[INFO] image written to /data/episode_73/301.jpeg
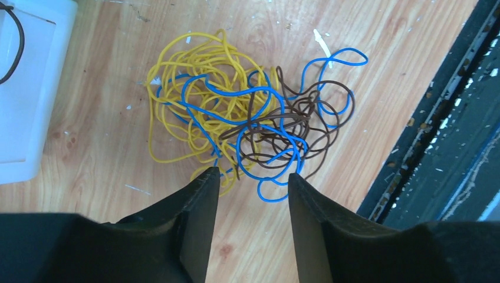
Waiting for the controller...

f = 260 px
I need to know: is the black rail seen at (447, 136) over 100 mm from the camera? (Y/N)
Y.
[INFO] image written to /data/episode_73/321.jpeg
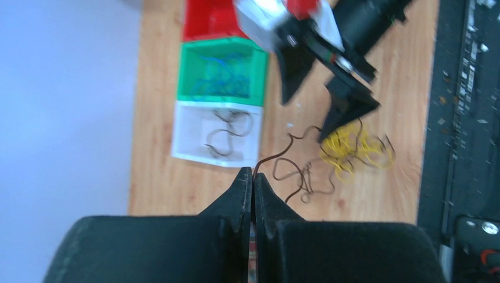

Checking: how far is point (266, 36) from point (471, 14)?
Approximately 376 mm.
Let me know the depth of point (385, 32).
Approximately 227 mm.
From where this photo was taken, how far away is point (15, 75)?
Approximately 501 mm.
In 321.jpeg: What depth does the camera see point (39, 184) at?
Approximately 548 mm.
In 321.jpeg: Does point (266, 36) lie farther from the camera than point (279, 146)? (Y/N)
N.
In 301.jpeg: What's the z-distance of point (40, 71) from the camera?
Approximately 146 mm.
